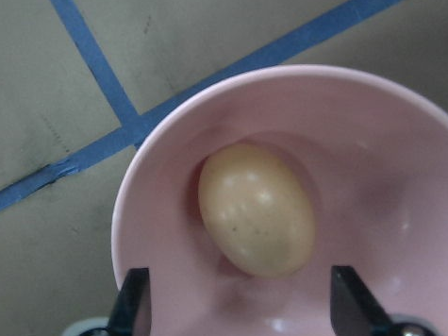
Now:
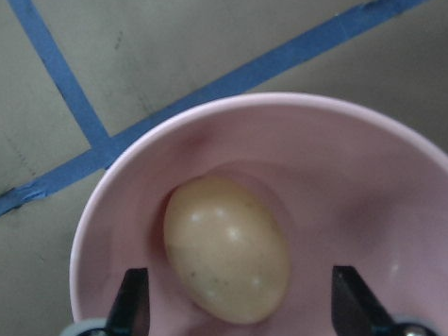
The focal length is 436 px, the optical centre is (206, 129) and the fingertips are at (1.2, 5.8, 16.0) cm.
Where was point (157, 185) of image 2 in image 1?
[188, 155]
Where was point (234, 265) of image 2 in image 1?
[264, 224]
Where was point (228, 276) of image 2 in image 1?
[259, 234]
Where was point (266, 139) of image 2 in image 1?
[288, 111]
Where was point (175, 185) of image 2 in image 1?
[206, 155]
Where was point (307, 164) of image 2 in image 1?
[328, 135]
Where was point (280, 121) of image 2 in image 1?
[301, 93]
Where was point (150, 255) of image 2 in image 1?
[183, 220]
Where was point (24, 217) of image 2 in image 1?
[58, 191]
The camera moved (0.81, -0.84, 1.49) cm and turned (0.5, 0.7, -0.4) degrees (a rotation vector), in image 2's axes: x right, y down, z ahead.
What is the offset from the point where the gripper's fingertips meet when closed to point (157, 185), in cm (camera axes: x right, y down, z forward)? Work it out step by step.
Same point in image 1: (188, 155)
Lens distortion: small
Corrected for the turn = (188, 155) rotated by (-0.5, -0.7, 0.4) degrees = (182, 159)
Shift in y = 159 - 185 = -26 px
Pixels from centre = 159 - 129 = 30 px
Depth = (focal length × move down - pixels from centre × move ahead) / shift = (436 × (-0.84) - 30 × 1.49) / (-26) = (-366.24 - 44.7) / (-26) = -410.94 / (-26) = 15.8 cm
Right of the camera = (x - centre x) × depth / focal length = (157 - 206) × 15.8 / 436 = -1.8 cm
Down from the camera = (y - centre y) × depth / focal length = (185 - 129) × 15.8 / 436 = 2.0 cm
From the fingertips = (right, down, depth) - fingertips = (-1.8, 2.0, 15.8) - (1.2, 5.8, 16.0) = (-3.0, -3.8, -0.2) cm
Would closing now pinch that exact spot? no
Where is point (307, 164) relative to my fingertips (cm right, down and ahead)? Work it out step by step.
Same point in image 1: (328, 135)
Lens distortion: small
Corrected for the turn = (328, 135) rotated by (-0.5, -0.7, 0.4) degrees = (322, 140)
Shift in y = 140 - 164 = -24 px
Pixels from centre = 140 - 129 = 11 px
Depth = (focal length × move down - pixels from centre × move ahead) / shift = (436 × (-0.84) - 11 × 1.49) / (-24) = (-366.24 - 16.39) / (-24) = -382.63 / (-24) = 15.9 cm
Right of the camera = (x - centre x) × depth / focal length = (307 - 206) × 15.9 / 436 = 3.7 cm
Down from the camera = (y - centre y) × depth / focal length = (164 - 129) × 15.9 / 436 = 1.3 cm
From the fingertips = (right, down, depth) - fingertips = (3.7, 1.3, 15.9) - (1.2, 5.8, 16.0) = (2.5, -4.5, -0.1) cm
Would closing now pinch that exact spot? no
